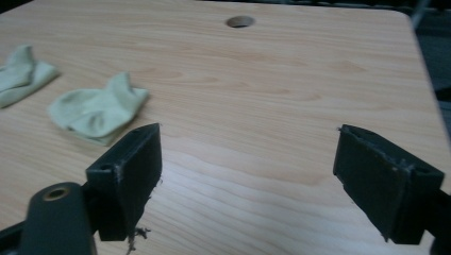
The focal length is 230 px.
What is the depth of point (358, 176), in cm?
8.1
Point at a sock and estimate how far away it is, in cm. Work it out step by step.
Position in the image: (99, 113)
Endpoints: (73, 131), (128, 73)
Apparent span = √((128 - 73)² + (131 - 73)²) = 80 px
Physical span ≈ 8.4 cm
Depth = focal length · physical span / apparent span = 230 · 8.4 / 80 = 24.1 cm
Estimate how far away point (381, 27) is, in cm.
34.1
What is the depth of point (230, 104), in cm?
24.9
